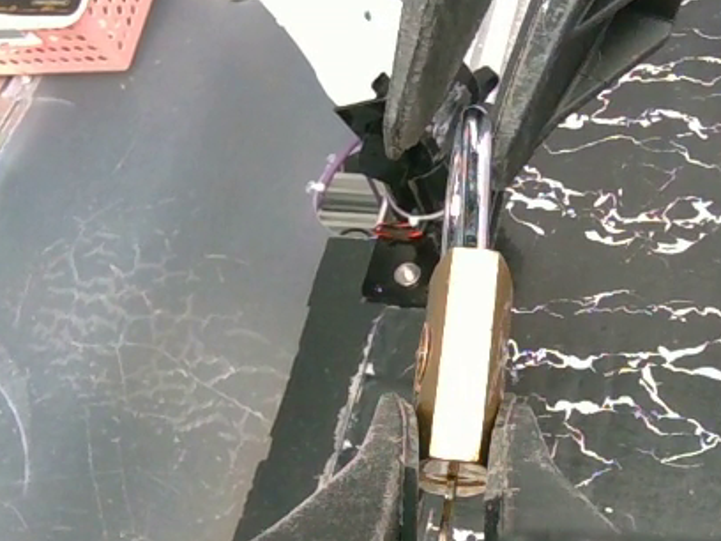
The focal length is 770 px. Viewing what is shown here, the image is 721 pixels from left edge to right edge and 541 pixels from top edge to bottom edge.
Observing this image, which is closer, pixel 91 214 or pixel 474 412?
pixel 474 412

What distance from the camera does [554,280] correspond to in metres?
0.551

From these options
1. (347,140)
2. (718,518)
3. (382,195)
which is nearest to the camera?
(718,518)

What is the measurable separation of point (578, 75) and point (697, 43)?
1.685 feet

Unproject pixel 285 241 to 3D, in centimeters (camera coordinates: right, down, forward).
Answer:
(-5.8, -2.3, 65.3)

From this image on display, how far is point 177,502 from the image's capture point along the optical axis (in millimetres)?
557

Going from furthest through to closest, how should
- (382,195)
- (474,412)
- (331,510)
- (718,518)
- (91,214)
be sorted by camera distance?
(91,214)
(382,195)
(718,518)
(474,412)
(331,510)

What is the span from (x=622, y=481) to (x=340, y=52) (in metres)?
0.319

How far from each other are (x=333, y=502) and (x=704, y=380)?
0.446 m

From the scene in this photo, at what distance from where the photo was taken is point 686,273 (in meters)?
0.519

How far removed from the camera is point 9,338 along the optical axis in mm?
696

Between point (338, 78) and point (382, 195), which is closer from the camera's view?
point (338, 78)

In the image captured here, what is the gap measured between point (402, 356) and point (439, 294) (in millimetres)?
420

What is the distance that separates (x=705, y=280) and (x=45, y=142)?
2.086 ft

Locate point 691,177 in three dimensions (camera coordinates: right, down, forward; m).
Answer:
(0.253, -0.073, 0.559)

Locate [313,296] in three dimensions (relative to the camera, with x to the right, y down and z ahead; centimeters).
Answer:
(-3.4, 2.0, 61.3)

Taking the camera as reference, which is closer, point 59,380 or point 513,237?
point 513,237

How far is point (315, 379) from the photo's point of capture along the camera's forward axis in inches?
22.54

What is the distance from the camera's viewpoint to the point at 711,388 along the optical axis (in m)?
0.469

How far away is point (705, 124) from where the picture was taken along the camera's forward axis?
0.581m

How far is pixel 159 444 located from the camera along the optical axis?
588mm

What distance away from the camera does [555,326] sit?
53.1cm

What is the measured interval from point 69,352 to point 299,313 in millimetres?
195
